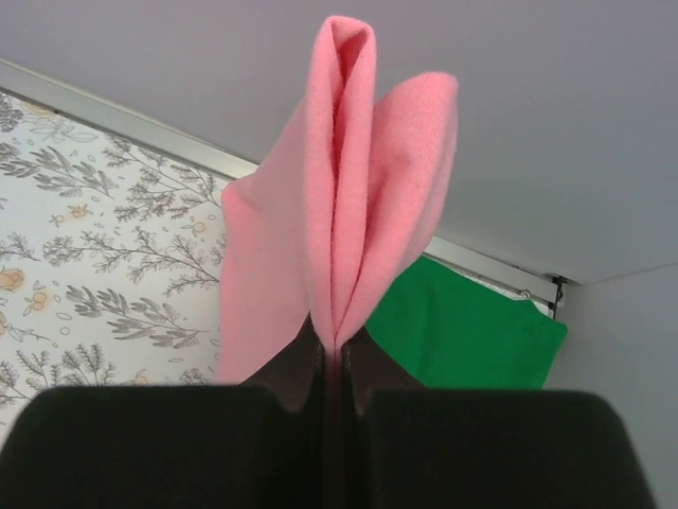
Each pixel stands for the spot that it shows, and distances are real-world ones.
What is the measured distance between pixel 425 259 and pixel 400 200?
0.28 m

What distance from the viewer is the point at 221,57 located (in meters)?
0.27

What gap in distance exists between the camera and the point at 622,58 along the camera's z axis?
0.631 ft

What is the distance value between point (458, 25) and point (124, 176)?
28.9cm

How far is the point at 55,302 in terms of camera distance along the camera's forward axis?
0.32 metres

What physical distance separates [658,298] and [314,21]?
357 millimetres

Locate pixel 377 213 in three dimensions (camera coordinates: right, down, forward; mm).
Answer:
(10, -11, 105)

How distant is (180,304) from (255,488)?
331mm

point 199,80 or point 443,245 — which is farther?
point 443,245

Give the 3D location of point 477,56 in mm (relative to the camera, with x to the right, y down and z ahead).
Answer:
(72, -106, 215)

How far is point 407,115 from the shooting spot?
0.11m

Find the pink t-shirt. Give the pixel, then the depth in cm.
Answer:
[344, 203], 10.0 cm

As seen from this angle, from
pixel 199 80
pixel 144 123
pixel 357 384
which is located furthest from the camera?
pixel 144 123

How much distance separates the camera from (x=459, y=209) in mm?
374

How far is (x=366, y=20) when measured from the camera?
21.5 cm

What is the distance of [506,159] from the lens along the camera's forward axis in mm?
288

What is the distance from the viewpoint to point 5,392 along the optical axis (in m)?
0.30

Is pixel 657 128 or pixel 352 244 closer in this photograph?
pixel 352 244
